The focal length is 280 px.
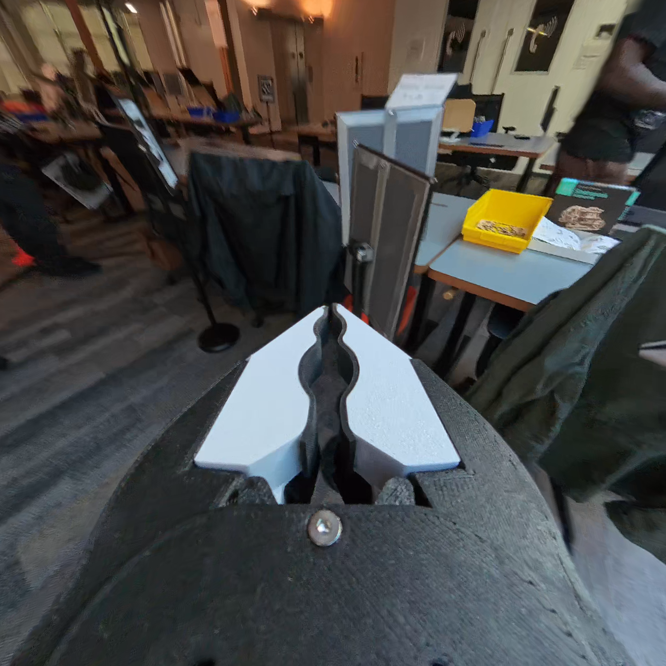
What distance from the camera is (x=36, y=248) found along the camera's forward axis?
207.4 cm

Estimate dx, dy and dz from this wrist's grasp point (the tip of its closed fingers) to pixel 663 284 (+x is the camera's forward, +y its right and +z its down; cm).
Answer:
(26.1, 49.0, -5.8)

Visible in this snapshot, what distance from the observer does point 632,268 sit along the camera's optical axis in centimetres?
41.7

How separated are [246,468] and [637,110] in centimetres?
197.8

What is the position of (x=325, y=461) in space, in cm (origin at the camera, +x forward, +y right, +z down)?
(113.4, -2.9, 52.3)

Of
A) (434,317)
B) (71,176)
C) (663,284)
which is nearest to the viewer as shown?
(663,284)

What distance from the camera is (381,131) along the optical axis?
2.120ft

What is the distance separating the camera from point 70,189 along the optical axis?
2.77 m

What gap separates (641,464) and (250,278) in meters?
1.28

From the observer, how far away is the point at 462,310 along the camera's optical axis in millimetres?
1229

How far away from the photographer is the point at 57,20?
4.42m

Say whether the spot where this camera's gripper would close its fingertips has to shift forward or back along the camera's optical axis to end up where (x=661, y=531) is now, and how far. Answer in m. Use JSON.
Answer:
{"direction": "forward", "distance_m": 0.459}

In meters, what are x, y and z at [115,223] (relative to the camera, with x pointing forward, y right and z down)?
(3.088, -2.402, -1.209)

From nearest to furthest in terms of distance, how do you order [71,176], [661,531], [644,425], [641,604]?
[644,425] < [661,531] < [641,604] < [71,176]

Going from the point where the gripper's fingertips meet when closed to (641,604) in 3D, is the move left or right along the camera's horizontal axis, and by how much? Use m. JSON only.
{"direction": "right", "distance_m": 0.921}

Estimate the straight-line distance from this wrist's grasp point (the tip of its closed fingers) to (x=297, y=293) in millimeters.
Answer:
960

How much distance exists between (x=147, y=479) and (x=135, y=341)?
6.578ft

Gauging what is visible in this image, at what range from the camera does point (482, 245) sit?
973 mm

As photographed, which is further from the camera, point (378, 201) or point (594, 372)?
point (594, 372)

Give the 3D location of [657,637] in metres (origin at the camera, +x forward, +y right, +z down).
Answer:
(0.785, 0.913, 0.854)

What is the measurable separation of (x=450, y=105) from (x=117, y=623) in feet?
9.86

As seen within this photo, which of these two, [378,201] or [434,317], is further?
[434,317]

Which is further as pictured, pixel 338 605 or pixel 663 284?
pixel 663 284

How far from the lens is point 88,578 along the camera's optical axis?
0.156ft

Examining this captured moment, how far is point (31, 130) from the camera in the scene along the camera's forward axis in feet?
9.02

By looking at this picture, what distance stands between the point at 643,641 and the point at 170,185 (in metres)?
2.07

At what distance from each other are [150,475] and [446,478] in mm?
66
